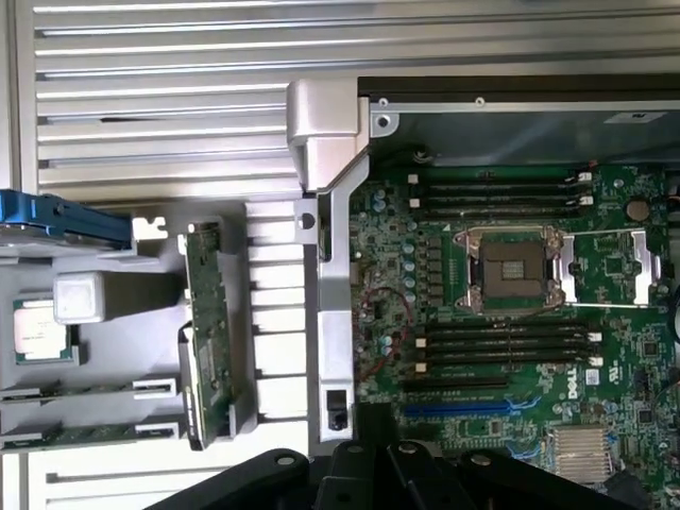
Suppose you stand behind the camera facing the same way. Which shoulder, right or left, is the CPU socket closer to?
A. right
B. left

A

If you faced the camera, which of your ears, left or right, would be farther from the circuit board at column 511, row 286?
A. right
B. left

A

